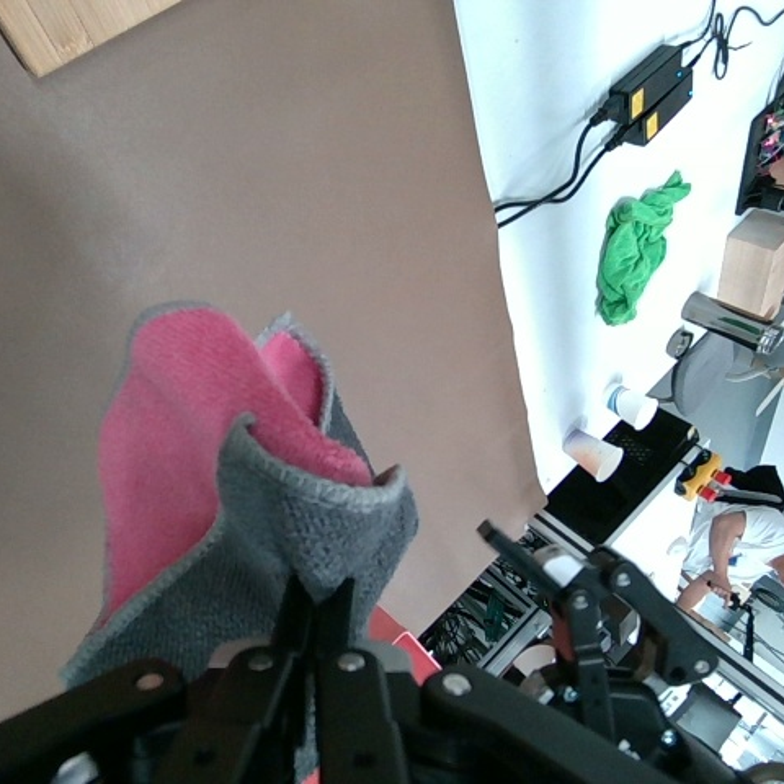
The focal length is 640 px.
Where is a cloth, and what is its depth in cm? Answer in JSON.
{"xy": [634, 245], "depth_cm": 97.4}
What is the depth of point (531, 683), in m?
0.433
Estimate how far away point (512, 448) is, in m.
1.093
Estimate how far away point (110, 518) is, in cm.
18.7
